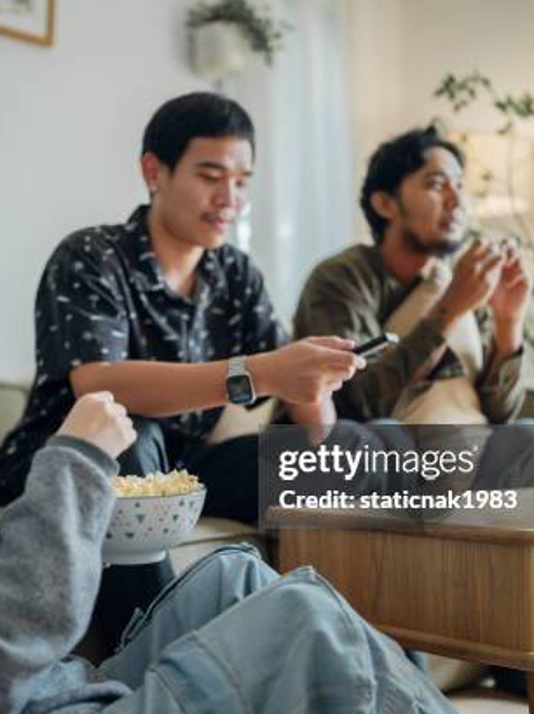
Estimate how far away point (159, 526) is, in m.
1.14
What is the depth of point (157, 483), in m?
1.18
